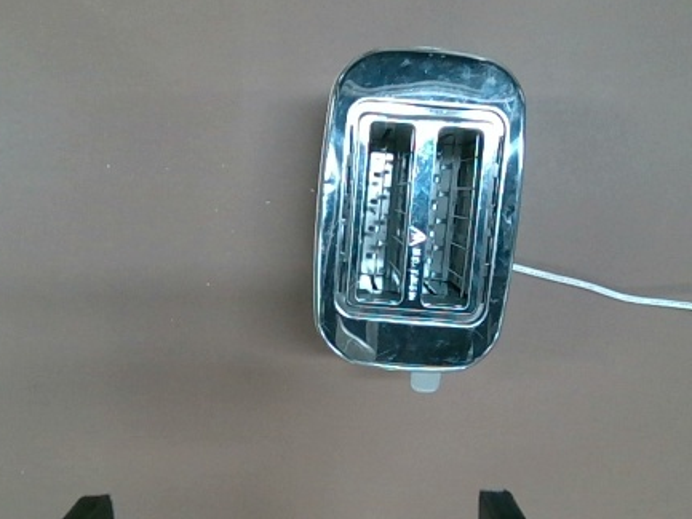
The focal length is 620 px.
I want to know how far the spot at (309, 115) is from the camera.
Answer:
Roughly 649 millimeters
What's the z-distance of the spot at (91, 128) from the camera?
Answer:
Roughly 648 millimeters
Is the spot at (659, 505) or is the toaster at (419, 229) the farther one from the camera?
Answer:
The spot at (659, 505)
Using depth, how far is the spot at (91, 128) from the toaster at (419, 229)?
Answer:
Roughly 381 millimeters
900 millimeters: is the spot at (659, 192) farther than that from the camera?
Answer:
No
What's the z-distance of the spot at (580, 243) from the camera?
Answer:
Roughly 663 millimeters
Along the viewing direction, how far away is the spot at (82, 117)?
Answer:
Roughly 647 millimeters
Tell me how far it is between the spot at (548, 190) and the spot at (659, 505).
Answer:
Roughly 380 millimeters
